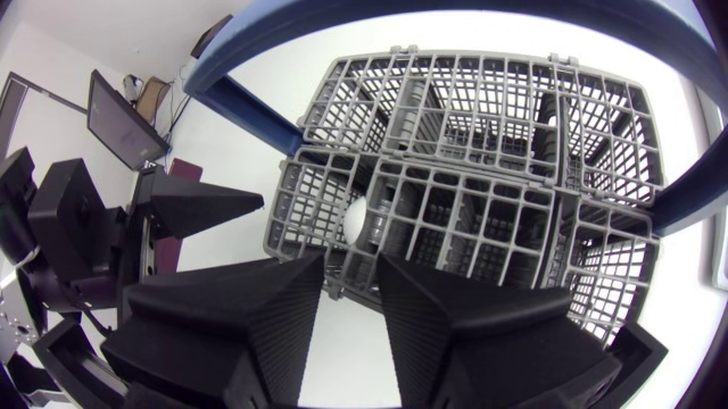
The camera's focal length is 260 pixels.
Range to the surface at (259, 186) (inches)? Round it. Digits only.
14
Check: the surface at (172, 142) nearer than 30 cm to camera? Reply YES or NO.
NO
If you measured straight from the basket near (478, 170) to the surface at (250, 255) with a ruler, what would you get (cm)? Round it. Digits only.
32
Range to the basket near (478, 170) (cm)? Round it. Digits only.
11
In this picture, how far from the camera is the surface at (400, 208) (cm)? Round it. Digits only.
14
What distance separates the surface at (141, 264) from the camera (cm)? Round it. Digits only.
12
